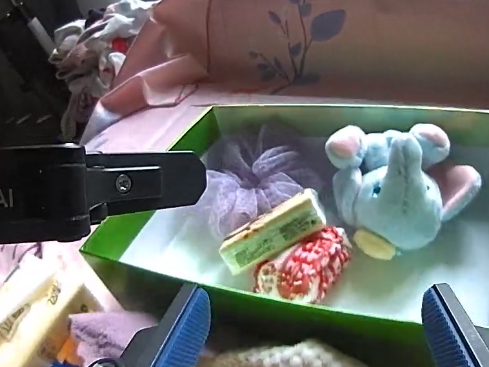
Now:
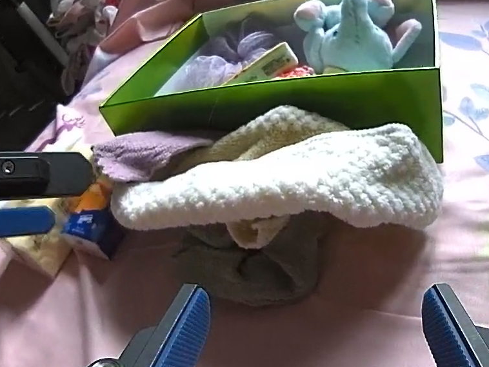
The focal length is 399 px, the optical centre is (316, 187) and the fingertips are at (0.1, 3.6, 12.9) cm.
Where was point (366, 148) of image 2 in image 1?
out of view
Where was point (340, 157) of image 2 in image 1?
out of view
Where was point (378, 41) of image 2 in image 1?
[429, 209]
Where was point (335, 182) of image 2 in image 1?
out of view
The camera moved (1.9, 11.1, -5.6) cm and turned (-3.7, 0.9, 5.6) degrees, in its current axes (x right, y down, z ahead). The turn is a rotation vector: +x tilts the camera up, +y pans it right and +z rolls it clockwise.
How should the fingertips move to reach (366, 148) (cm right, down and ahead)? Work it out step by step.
Match in image 1: out of view, so can't triangulate
Depth ≈ 20.0 cm
Right of the camera = (x - centre x) * depth / focal length = (366 - 316) * 20.0 / 399 = 2.5 cm
Down from the camera = (y - centre y) * depth / focal length = (148 - 187) * 20.0 / 399 = -2.0 cm
From the fingertips = (right, down, depth) - fingertips = (2.5, -2.0, 20.0) - (0.1, 3.6, 12.9) = (2.4, -5.6, 7.1) cm
Between the fingers? no
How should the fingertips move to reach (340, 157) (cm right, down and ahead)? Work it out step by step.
Match in image 1: out of view, so can't triangulate
Depth ≈ 19.5 cm
Right of the camera = (x - centre x) * depth / focal length = (340 - 316) * 19.5 / 399 = 1.2 cm
Down from the camera = (y - centre y) * depth / focal length = (157 - 187) * 19.5 / 399 = -1.5 cm
From the fingertips = (right, down, depth) - fingertips = (1.2, -1.5, 19.5) - (0.1, 3.6, 12.9) = (1.1, -5.1, 6.6) cm
Between the fingers? no
